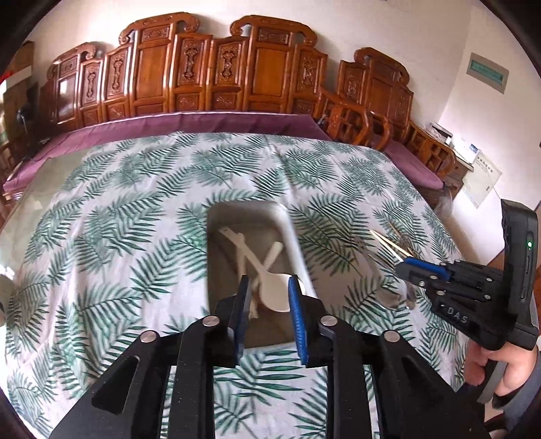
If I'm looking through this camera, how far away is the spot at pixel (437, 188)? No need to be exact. 97 cm.
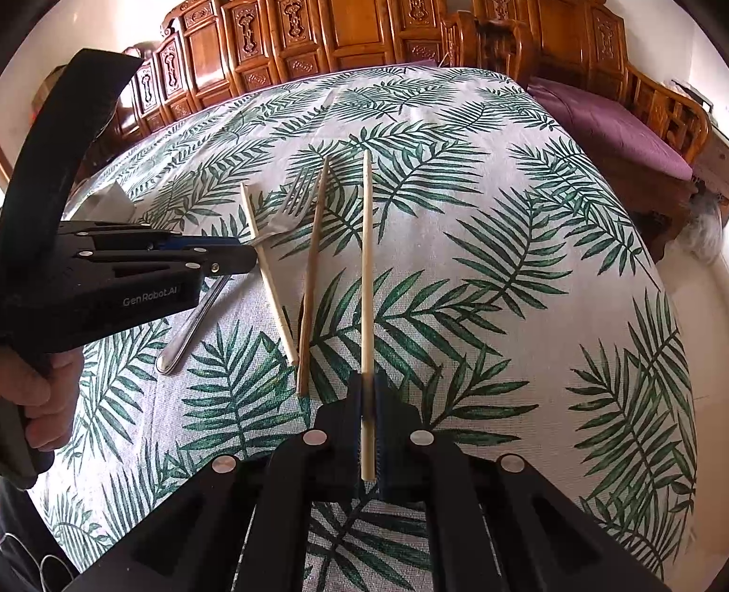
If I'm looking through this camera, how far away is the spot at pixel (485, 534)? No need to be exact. 4 cm.
